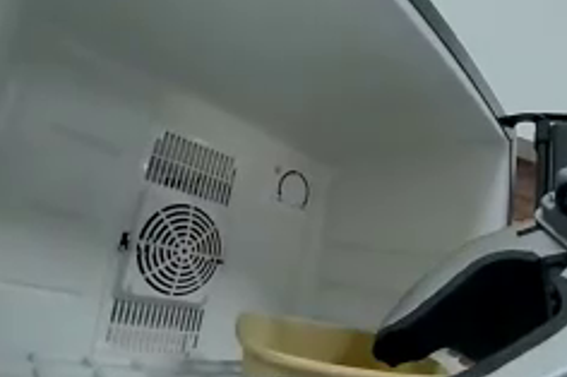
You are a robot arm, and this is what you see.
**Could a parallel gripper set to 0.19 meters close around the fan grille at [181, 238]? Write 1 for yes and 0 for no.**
1

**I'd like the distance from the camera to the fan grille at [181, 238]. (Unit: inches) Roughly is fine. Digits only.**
12

